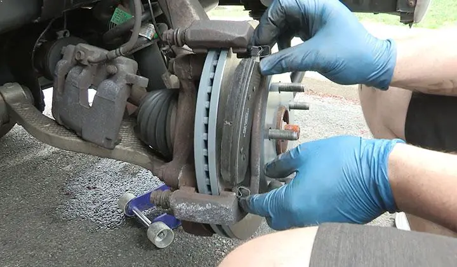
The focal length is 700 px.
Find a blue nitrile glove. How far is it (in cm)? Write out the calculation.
Pixel: (328, 183)
Edges: (240, 206), (403, 141)
Size in the image = sqrt((403 - 240)^2 + (206 - 141)^2) = 175 px
Actual size ≈ 25.1 cm
Depth = focal length * actual size / size in the image = 700 * 25.1 / 175 = 100.4 cm
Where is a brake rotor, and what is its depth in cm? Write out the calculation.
Pixel: (236, 131)
Edges: (232, 238), (235, 54)
Size in the image = sqrt((235 - 232)^2 + (238 - 54)^2) = 184 px
Actual size ≈ 27.2 cm
Depth = focal length * actual size / size in the image = 700 * 27.2 / 184 = 103.5 cm
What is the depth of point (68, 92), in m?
1.20
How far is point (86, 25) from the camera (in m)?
1.41
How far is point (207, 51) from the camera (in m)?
1.06
